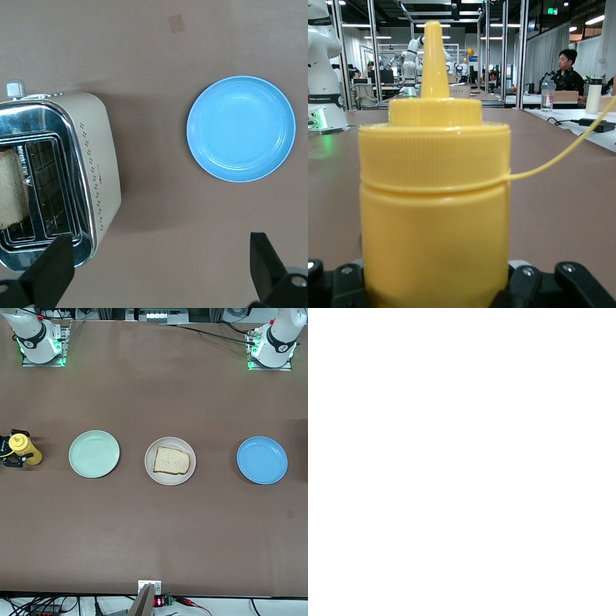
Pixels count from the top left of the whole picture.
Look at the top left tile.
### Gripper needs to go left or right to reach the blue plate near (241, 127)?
right

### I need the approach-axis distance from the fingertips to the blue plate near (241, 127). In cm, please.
approximately 40.0 centimeters

